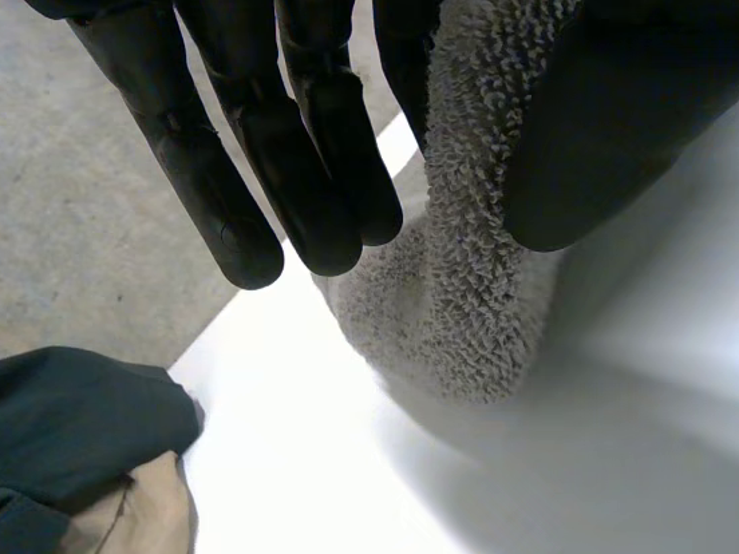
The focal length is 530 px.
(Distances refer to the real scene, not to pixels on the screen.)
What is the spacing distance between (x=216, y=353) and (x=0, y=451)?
8.56 inches

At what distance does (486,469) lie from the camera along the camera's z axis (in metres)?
0.19

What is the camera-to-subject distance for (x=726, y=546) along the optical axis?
13.3 centimetres

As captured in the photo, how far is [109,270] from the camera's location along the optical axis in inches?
24.63

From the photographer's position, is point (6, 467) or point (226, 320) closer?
point (6, 467)

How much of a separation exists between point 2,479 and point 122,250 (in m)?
0.34

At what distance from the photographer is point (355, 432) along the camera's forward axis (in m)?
0.27

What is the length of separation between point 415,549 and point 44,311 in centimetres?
56.8

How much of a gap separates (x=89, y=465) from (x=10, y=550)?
7.3cm

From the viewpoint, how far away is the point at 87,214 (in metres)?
0.61

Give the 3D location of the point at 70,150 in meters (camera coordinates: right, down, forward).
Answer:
(-0.333, -0.141, 0.598)

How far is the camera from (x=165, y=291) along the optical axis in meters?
0.65

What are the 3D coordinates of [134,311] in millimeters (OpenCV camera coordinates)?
(-281, 41, 641)

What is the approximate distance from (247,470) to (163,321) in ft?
1.26

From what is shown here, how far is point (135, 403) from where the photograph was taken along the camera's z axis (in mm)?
401

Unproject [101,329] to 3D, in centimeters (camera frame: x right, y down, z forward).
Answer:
(-31.4, 6.2, 62.8)

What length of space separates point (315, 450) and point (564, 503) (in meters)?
0.15

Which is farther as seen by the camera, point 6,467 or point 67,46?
point 67,46

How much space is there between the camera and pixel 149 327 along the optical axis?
25.55 inches

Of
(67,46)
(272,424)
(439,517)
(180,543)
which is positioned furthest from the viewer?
(67,46)

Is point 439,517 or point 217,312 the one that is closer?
point 439,517

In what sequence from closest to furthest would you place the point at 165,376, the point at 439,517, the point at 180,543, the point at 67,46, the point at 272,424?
the point at 439,517 < the point at 180,543 < the point at 272,424 < the point at 165,376 < the point at 67,46

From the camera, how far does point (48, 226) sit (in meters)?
0.60
